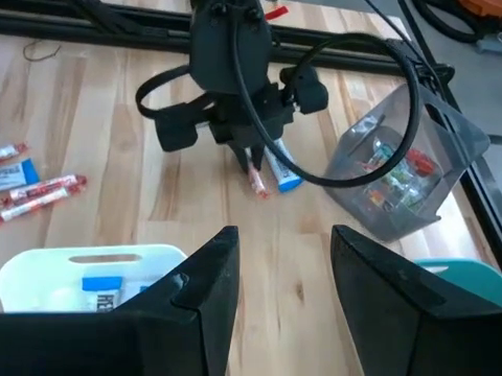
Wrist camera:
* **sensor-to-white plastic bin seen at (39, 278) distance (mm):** 276
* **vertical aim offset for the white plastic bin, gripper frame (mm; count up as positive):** -114
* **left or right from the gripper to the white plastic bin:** left
